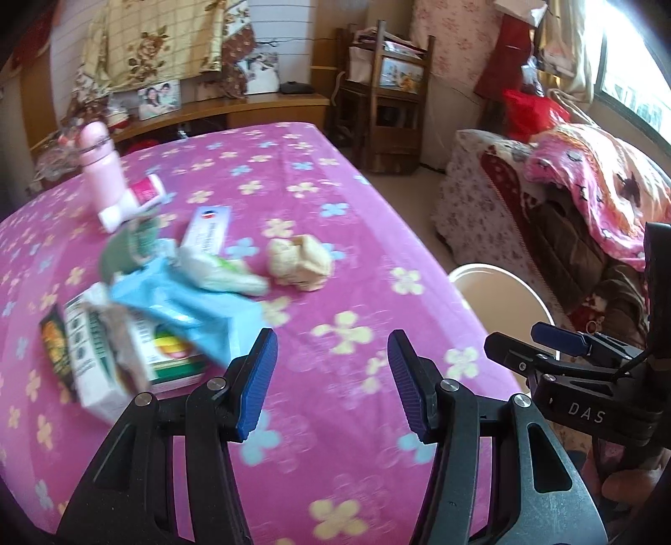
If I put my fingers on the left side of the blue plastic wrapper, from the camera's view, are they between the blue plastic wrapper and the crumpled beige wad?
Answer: no
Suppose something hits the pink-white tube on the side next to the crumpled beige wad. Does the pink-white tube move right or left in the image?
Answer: left
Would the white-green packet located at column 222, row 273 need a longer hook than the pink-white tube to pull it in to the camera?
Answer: no
